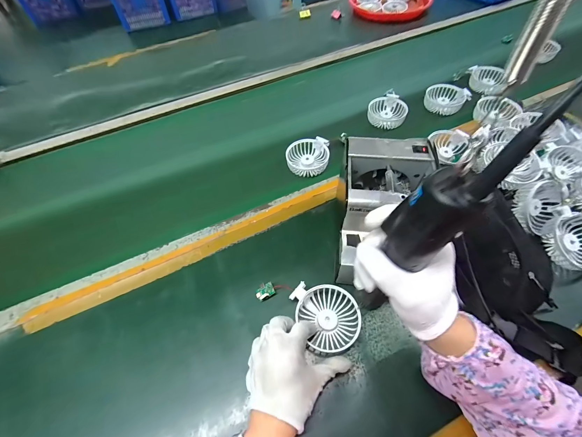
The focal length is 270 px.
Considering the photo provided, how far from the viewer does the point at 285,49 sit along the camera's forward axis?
2.987 feet

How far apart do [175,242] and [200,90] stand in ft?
1.56

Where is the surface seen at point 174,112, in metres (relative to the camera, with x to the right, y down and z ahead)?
(-0.313, -0.285, 0.732)

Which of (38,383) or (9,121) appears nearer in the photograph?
(38,383)

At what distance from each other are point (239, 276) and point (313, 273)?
12.2 cm

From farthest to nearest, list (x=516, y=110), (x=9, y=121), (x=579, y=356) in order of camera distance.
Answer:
(x=9, y=121), (x=516, y=110), (x=579, y=356)

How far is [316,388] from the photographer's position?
1.059ft

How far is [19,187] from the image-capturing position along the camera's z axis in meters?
0.61

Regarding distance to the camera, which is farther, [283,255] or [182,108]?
[182,108]

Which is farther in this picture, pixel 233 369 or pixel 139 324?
pixel 139 324

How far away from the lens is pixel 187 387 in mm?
375

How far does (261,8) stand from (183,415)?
8.590ft

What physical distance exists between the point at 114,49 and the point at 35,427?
8.924 feet

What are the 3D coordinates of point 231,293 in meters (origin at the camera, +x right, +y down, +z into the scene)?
(-0.096, 0.121, 0.442)

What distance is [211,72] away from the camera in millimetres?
814

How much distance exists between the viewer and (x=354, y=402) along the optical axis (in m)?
0.35

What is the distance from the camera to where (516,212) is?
44.7 cm

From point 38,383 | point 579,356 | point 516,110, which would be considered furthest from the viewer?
point 516,110

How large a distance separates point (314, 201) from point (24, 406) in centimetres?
52.3

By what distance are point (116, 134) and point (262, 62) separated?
461mm

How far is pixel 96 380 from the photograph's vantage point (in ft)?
1.26

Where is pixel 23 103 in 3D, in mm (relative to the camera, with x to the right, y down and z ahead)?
(-737, -316, 751)

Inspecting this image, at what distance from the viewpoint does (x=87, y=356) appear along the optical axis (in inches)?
15.83
